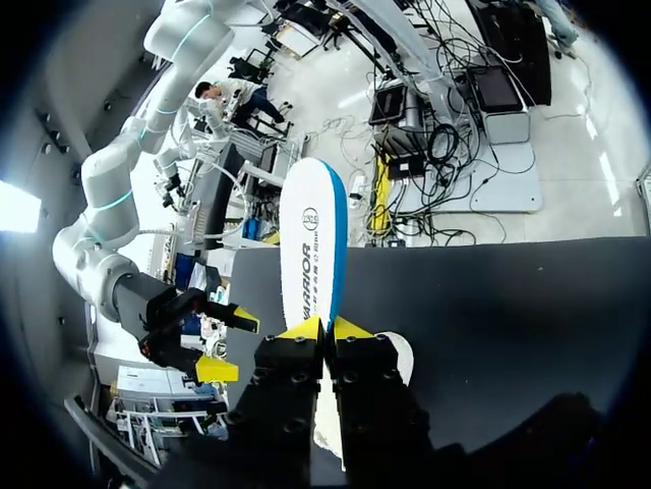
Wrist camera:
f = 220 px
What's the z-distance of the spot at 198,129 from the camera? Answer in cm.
155.2
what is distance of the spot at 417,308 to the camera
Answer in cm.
26.0
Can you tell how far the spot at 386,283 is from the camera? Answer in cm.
30.2
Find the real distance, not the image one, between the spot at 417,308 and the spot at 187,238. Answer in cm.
136.6
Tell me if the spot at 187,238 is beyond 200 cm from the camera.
No.
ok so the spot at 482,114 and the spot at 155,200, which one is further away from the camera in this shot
spot at 155,200
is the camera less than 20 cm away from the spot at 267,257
No.
